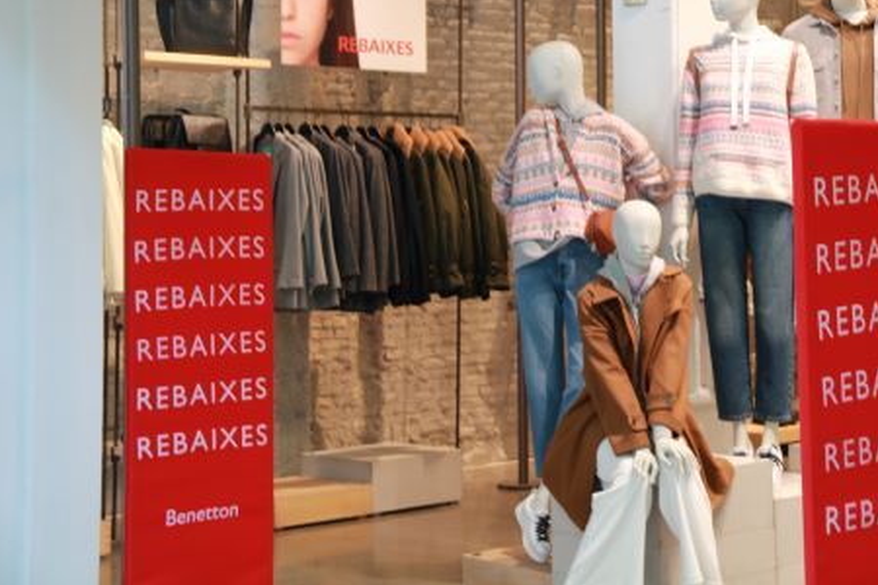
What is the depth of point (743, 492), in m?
5.867
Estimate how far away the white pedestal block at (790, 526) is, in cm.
599.2
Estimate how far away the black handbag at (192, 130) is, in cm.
814.1
